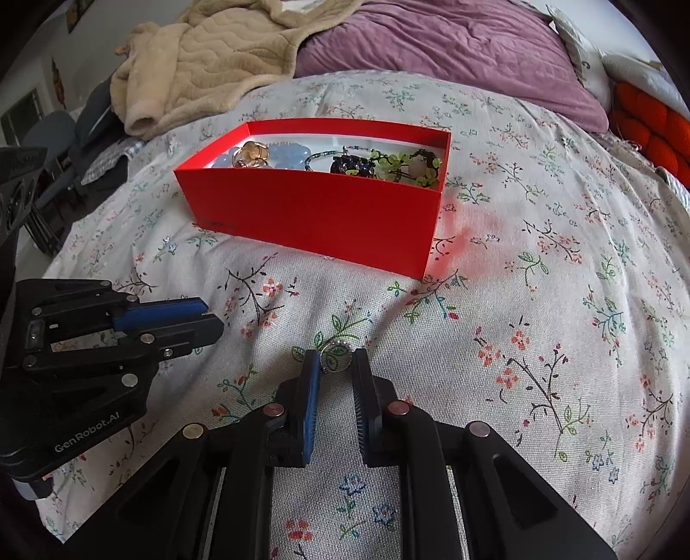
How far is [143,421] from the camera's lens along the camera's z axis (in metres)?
0.107

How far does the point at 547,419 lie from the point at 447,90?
46.2 centimetres

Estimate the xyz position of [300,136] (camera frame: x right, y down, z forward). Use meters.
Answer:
(-0.032, -0.136, 0.202)

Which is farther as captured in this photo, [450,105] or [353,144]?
[450,105]

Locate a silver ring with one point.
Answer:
[335,351]

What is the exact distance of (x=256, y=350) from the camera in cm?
13.1

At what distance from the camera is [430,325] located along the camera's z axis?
0.424 ft

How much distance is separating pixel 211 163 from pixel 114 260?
0.456 ft

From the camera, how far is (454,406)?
103mm

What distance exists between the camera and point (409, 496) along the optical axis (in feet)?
0.150

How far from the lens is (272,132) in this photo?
8.37 inches

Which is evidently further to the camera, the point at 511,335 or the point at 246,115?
the point at 246,115

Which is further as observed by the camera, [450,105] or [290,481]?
[450,105]

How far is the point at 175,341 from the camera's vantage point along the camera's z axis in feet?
0.354

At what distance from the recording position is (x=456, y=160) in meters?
0.231

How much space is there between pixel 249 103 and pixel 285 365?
0.484 meters

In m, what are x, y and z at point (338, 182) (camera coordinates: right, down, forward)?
(0.000, -0.054, 0.124)

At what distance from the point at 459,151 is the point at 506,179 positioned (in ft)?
0.213
